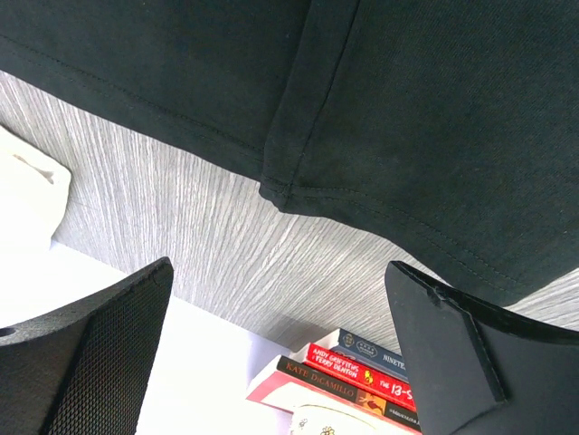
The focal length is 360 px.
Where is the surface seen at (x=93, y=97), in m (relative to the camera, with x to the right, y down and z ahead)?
(-0.094, -0.059, 0.169)

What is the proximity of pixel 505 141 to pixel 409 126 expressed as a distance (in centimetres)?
3.1

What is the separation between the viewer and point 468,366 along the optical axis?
84mm

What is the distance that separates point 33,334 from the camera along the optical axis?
7.1 cm

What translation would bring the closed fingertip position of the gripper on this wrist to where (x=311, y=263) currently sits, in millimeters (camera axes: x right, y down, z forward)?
(17, 10, 78)

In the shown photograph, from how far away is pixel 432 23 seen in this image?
99 millimetres

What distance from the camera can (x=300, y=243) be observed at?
0.702 ft

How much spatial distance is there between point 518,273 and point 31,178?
0.933 feet

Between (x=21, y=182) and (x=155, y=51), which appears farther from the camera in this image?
(x=21, y=182)

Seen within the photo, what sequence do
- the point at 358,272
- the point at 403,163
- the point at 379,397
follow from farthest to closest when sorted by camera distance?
the point at 379,397
the point at 358,272
the point at 403,163

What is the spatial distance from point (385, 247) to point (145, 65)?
14.3cm

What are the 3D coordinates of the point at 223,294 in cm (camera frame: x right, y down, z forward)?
(-6.1, 6.7, 32.2)

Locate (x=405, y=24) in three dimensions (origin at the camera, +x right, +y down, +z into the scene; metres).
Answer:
(0.033, -0.056, 0.101)

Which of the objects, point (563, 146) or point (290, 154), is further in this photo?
point (290, 154)

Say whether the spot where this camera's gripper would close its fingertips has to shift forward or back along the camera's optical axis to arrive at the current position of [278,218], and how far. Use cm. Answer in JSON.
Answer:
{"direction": "forward", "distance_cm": 5.3}

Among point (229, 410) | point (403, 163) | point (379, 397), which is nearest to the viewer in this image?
point (403, 163)

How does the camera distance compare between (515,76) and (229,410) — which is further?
(229,410)

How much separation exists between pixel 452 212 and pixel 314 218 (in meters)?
0.07

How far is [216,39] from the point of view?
0.13 metres

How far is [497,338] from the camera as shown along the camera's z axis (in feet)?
0.24

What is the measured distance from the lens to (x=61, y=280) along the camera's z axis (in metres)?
0.38

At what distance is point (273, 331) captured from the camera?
35.2 cm

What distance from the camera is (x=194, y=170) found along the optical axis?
19.4cm

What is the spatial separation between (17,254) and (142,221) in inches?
6.82

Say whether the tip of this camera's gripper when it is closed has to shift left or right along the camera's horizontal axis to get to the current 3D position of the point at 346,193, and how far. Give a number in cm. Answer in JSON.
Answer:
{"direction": "right", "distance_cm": 2.8}

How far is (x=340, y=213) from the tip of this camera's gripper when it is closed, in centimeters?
3.6

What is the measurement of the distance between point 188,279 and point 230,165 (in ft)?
0.59
